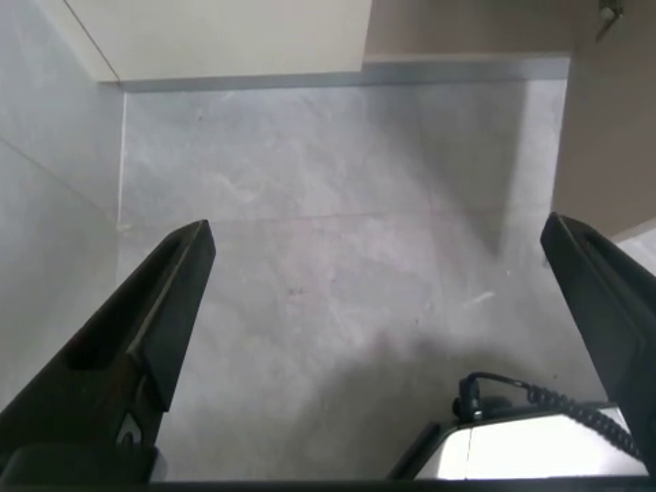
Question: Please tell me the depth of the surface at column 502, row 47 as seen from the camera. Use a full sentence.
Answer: The distance from the camera to the surface at column 502, row 47 comes out to 0.760 m.

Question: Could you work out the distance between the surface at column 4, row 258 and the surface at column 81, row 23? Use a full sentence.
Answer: The direct distance between the surface at column 4, row 258 and the surface at column 81, row 23 works out to 0.335 m.

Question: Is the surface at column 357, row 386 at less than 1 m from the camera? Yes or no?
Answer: Yes.

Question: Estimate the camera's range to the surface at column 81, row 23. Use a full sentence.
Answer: The estimated depth of the surface at column 81, row 23 from the camera is 0.615 m.

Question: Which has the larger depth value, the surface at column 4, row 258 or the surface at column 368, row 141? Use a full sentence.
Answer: In terms of distance to the camera, between the surface at column 4, row 258 and the surface at column 368, row 141 the larger belongs to the surface at column 368, row 141.

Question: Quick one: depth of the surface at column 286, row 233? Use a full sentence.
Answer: Measured from the camera, the surface at column 286, row 233 is 0.790 m away.

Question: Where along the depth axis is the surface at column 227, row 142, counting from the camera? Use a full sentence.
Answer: The surface at column 227, row 142 appears at a camera distance of 0.829 m.

